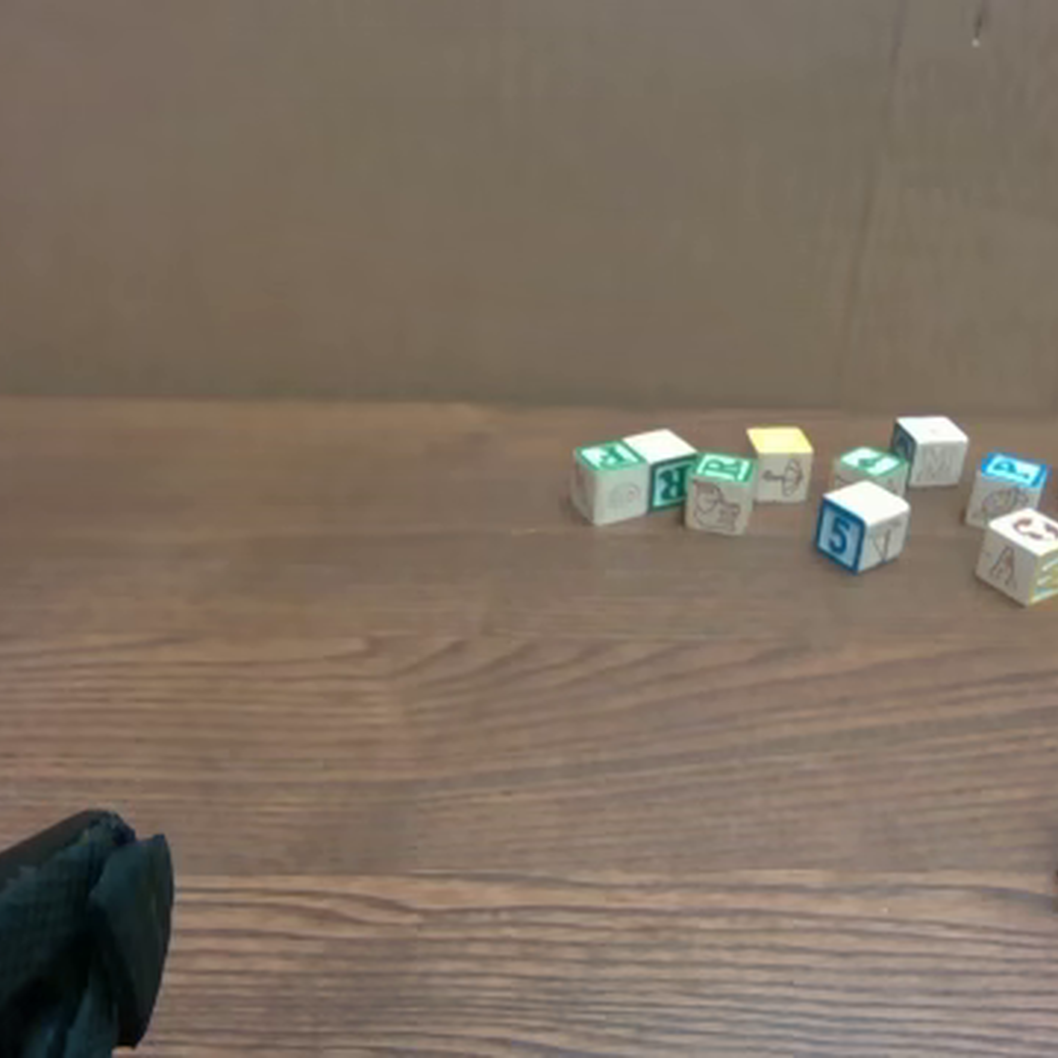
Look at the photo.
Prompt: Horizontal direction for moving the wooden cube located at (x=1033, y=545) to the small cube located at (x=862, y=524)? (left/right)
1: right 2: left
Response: 2

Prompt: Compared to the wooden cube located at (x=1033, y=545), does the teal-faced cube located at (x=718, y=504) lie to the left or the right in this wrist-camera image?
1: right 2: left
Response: 2

